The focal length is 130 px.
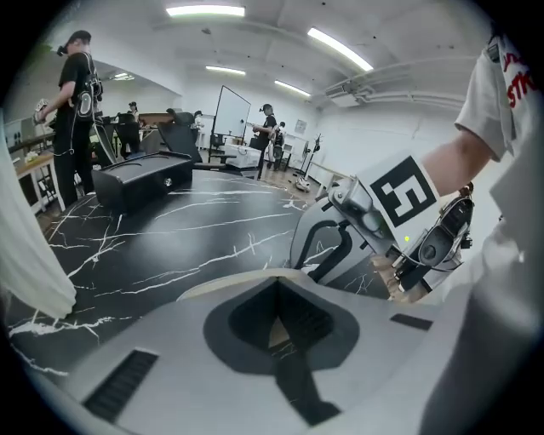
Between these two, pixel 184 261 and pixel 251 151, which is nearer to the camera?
pixel 184 261

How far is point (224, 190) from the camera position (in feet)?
1.258

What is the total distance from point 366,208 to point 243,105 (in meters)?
3.520

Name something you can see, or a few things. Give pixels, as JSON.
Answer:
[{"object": "black box", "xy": [140, 183]}]

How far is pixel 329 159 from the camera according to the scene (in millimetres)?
3922

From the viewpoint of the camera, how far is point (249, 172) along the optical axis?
5.536 ft

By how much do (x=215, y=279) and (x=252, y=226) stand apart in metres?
0.140

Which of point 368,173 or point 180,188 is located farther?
point 180,188

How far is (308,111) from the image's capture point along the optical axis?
14.153 feet

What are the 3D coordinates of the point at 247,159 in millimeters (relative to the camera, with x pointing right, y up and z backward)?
(-321, 751, -1561)

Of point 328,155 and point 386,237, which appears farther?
point 328,155

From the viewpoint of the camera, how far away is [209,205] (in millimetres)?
292

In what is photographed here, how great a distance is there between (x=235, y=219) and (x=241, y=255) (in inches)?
4.01

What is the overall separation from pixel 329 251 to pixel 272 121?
301.5cm

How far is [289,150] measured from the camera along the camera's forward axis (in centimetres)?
462.6

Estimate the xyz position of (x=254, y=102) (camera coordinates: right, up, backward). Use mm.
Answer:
(-650, 4283, -3795)

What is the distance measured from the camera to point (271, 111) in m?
2.394

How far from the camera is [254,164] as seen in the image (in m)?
1.756
